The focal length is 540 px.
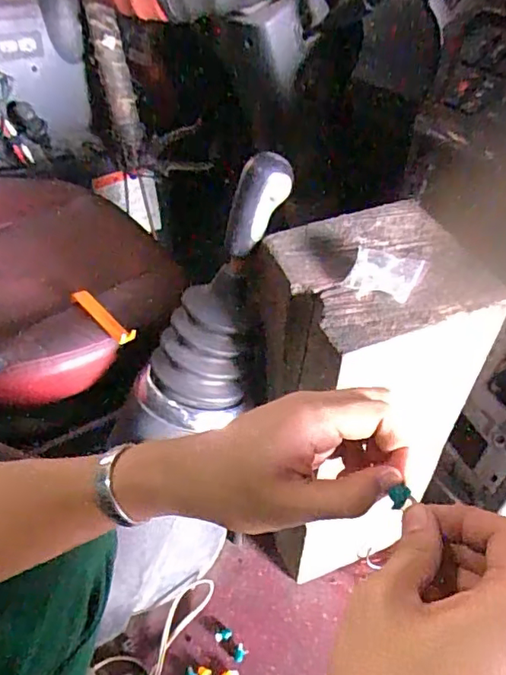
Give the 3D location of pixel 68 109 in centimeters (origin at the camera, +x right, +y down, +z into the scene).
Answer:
(-39.5, -47.4, 127.5)

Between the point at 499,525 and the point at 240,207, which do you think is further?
the point at 240,207

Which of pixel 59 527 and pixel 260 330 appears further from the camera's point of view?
pixel 260 330

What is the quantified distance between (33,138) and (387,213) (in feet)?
2.805

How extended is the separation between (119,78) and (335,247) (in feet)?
2.810

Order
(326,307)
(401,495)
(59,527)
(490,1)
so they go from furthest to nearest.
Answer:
1. (490,1)
2. (326,307)
3. (59,527)
4. (401,495)

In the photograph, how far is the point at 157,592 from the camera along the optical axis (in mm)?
750

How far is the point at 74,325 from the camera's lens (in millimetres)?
762

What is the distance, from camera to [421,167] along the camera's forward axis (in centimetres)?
80.9

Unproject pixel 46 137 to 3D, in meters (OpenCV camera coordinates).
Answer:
(-0.424, -0.398, 1.216)

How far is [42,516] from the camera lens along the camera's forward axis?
322 millimetres

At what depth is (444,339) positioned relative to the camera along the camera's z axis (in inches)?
21.13

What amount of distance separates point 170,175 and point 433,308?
2.999 ft

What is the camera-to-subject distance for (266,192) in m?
0.598

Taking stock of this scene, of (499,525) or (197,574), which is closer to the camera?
(499,525)

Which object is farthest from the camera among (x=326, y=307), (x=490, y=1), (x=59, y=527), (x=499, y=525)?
(x=490, y=1)

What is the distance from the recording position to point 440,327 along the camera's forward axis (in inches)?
20.49

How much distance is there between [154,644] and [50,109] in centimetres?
110.6

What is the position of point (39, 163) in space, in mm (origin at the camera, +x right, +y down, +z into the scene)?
(-447, -349, 1230)

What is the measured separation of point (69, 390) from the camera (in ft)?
2.410

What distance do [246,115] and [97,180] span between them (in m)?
0.382

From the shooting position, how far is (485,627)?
0.599 feet

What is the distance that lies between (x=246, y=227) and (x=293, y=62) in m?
0.516
